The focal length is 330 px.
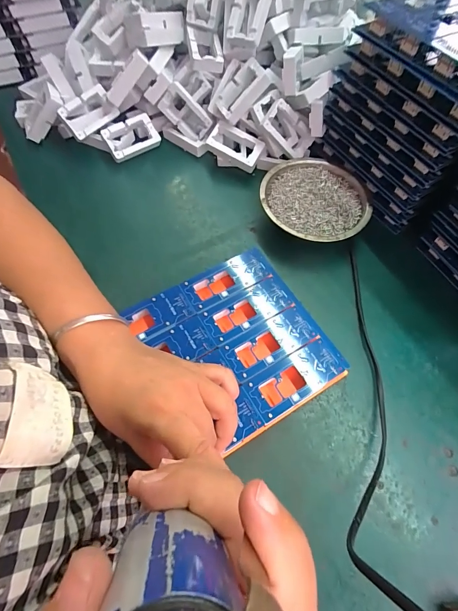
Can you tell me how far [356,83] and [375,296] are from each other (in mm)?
233

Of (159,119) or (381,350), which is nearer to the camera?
(381,350)

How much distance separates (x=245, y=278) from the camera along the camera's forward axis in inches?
13.64

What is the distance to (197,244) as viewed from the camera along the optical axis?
0.392 metres

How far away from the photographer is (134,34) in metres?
0.425

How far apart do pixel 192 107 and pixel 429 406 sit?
45.4 cm

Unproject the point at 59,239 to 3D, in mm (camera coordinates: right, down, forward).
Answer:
(-151, -60, 308)

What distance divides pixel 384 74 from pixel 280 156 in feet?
0.494

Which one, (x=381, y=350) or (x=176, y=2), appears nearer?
(x=381, y=350)

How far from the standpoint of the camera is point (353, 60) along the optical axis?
346mm

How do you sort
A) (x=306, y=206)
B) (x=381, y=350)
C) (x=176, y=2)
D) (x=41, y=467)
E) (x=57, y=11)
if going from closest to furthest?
(x=41, y=467), (x=381, y=350), (x=306, y=206), (x=176, y=2), (x=57, y=11)

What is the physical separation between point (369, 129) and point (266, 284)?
216 mm

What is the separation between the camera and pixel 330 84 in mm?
369

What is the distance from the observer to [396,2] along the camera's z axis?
1.047 feet

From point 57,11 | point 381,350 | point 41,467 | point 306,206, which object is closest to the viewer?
point 41,467

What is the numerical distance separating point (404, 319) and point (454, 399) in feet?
0.293

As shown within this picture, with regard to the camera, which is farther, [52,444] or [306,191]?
[306,191]

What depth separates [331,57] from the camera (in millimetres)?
380

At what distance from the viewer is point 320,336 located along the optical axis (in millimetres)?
312

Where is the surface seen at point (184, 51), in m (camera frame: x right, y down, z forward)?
(-0.061, -0.374, 0.490)

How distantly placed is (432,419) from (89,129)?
1.751ft

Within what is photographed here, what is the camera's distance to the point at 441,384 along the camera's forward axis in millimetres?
310

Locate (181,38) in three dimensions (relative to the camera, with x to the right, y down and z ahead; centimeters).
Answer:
(-6.0, -36.2, 45.1)
